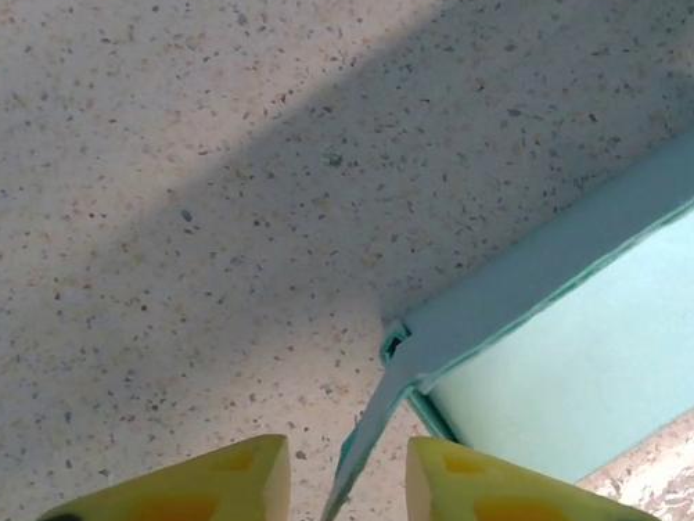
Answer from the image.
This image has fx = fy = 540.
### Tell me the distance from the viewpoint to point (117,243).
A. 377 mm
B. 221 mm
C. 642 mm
B. 221 mm

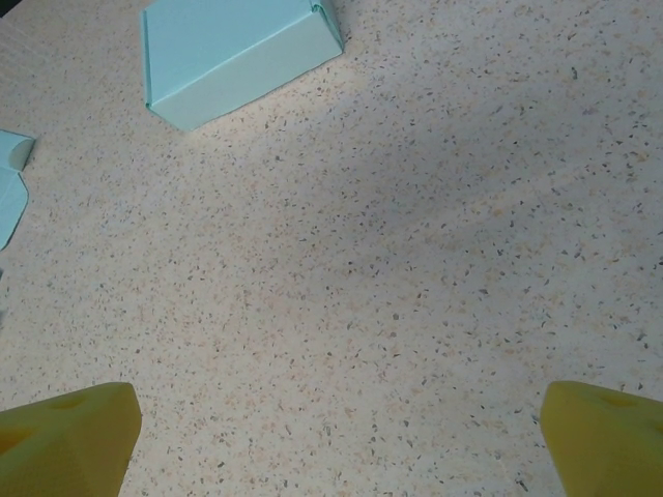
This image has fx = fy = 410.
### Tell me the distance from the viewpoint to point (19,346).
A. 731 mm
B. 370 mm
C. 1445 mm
B. 370 mm

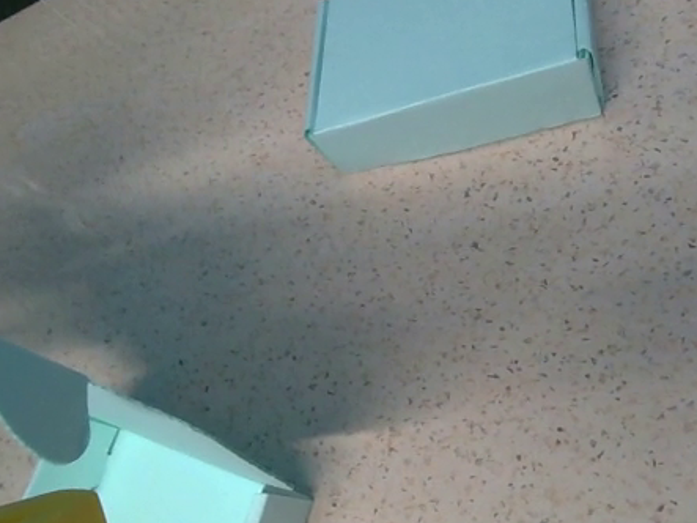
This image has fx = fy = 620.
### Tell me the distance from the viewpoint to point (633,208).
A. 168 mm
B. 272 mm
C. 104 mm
B. 272 mm

